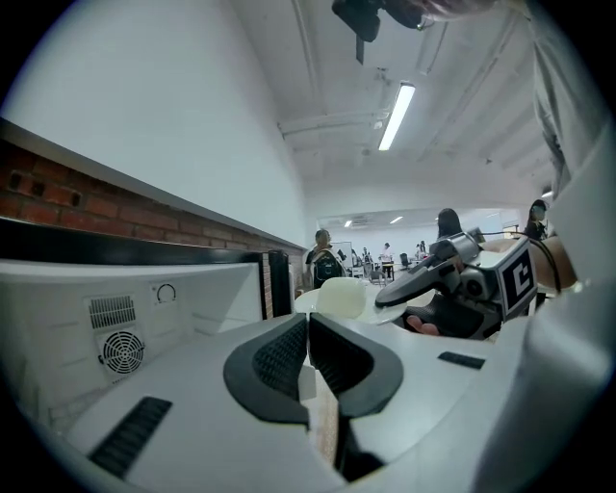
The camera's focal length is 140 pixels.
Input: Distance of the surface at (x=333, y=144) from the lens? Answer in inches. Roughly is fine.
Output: That's 82 inches.
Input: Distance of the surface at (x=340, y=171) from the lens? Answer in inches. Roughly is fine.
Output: That's 113 inches.
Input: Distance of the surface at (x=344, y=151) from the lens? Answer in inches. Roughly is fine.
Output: That's 90 inches.
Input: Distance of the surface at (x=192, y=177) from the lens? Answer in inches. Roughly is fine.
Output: That's 15 inches.
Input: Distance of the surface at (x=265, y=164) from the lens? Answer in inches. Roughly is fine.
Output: That's 41 inches.
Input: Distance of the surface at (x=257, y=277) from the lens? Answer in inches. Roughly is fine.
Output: That's 10 inches.
